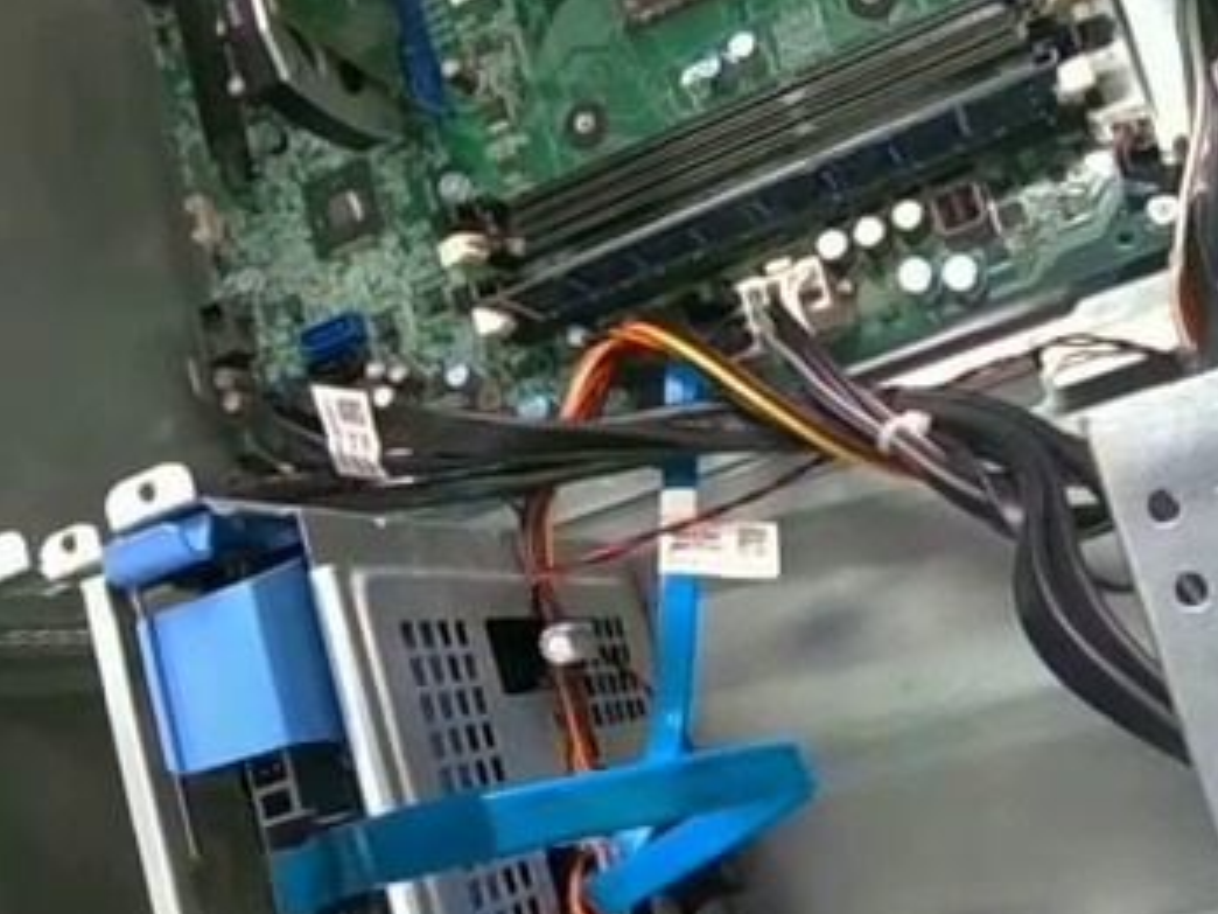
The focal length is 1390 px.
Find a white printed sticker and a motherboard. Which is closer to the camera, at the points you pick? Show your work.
White printed sticker: pixel (705, 548), depth ~ 28.7 cm
Motherboard: pixel (575, 19), depth ~ 35.1 cm
Comparison: 28.7 < 35.1
Closer to the camera: white printed sticker
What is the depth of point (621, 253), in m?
0.314
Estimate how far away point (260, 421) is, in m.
0.321
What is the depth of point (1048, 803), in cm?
32.1
